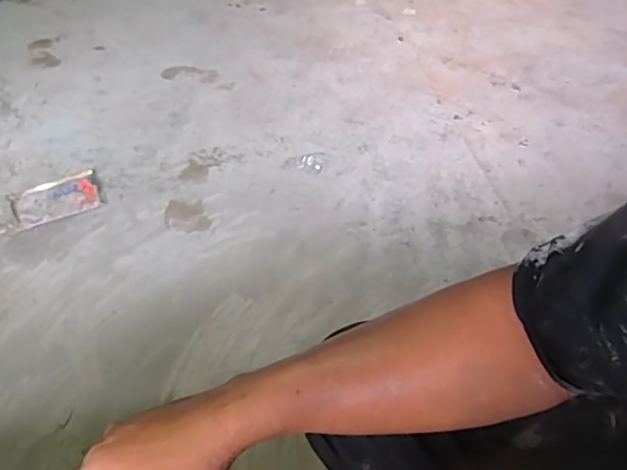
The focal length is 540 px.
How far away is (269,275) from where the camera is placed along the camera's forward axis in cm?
108.9

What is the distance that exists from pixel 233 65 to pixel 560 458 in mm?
1565

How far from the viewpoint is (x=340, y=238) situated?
1.141 metres

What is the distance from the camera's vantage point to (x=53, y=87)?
1.685m

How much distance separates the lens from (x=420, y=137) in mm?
1359

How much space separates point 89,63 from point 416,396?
5.759 ft

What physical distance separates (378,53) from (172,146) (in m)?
0.708

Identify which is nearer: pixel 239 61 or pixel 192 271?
pixel 192 271

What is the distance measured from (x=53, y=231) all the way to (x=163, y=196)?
0.248 m

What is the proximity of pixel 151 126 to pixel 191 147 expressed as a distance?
0.547 ft

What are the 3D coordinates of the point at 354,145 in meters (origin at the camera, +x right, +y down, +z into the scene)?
(0.103, -0.227, 1.363)

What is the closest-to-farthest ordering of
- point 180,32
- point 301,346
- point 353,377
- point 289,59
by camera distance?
point 353,377 → point 301,346 → point 289,59 → point 180,32

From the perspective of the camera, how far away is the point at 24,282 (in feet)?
3.688

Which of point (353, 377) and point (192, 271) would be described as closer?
point (353, 377)

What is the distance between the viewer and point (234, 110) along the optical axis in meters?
1.518

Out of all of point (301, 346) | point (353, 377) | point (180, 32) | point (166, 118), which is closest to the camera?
point (353, 377)

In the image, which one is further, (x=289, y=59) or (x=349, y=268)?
(x=289, y=59)

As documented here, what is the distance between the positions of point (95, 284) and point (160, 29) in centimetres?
115.1

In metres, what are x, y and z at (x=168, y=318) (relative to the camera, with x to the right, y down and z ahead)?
(-0.273, 0.158, 1.031)

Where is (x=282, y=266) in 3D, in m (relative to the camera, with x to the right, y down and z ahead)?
(-0.064, 0.065, 1.103)

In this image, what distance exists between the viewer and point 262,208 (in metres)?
1.230

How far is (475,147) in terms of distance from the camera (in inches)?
51.59

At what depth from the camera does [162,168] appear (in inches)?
53.96
